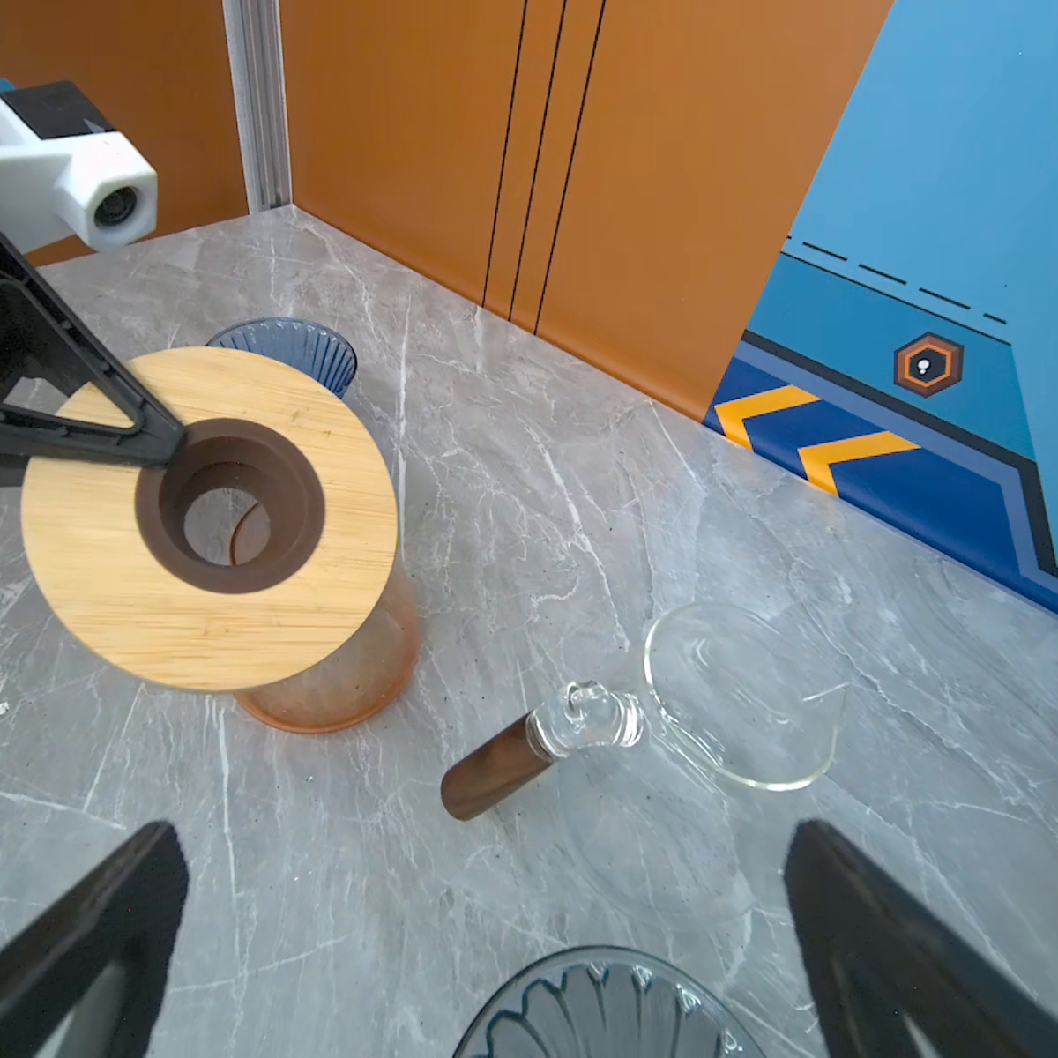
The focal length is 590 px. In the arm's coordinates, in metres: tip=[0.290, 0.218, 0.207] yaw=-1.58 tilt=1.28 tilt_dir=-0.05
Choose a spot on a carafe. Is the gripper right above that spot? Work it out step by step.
Carafe: at (350, 690)
Spot straight below the gripper: (415, 1045)
Gap right in the picture ≈ -0.047 m
Gap up in the picture ≈ 0.137 m
Picture right, in the arm's axes = (cos(yaw), sin(yaw)) = (cos(-1.58), sin(-1.58)) = (-0.009, -1.000)
Picture up, in the arm's axes = (-sin(yaw), cos(yaw)) = (1.000, -0.009)
Move = gap right * picture right + gap up * picture up = -0.047 * (-0.009, -1.000) + 0.137 * (1.000, -0.009) = (0.137, 0.046) m
Target = tip + move = (0.290, 0.218) + (0.137, 0.046) = (0.427, 0.264) m
Distance to move = sqrt(0.137^2 + 0.046^2) = 0.145 m
Lined up (within 0.02 m)? 0.145 >= 0.02, so no
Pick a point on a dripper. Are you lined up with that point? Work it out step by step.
Dripper: at (741, 697)
Spot straight below the gripper: (415, 1045)
Gap right in the picture ≈ 0.181 m
Gap up in the picture ≈ 0.152 m
Picture right, in the arm's axes = (cos(yaw), sin(yaw)) = (cos(-1.58), sin(-1.58)) = (-0.009, -1.000)
Picture up, in the arm's axes = (-sin(yaw), cos(yaw)) = (1.000, -0.009)
Move = gap right * picture right + gap up * picture up = 0.181 * (-0.009, -1.000) + 0.152 * (1.000, -0.009) = (0.150, -0.182) m
Target = tip + move = (0.290, 0.218) + (0.150, -0.182) = (0.440, 0.036) m
Distance to move = sqrt(0.150^2 + (-0.182)^2) = 0.236 m
Lined up (within 0.02 m)? 0.236 >= 0.02, so no
